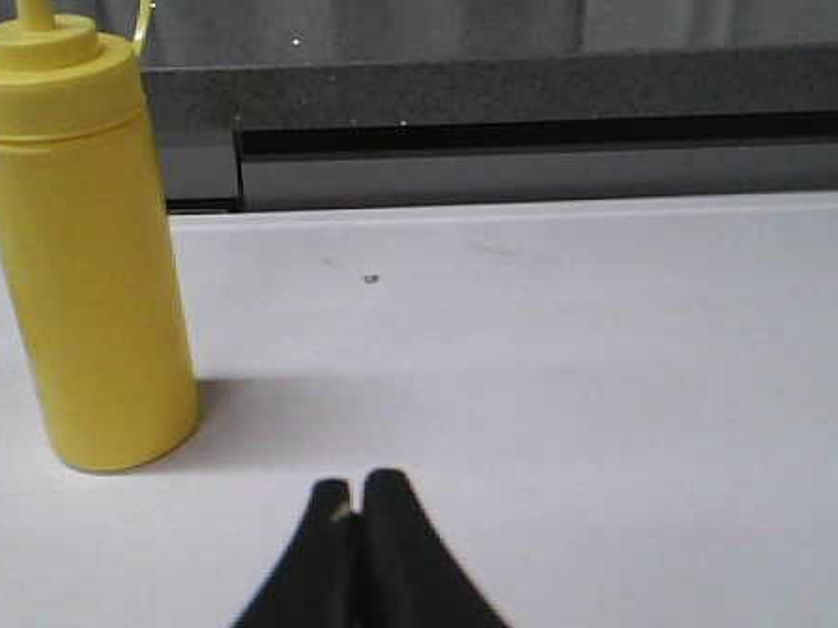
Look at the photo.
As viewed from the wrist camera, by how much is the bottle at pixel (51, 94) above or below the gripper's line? Move 26 mm up.
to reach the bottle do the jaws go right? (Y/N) N.
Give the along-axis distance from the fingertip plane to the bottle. 202 mm along the approach axis.
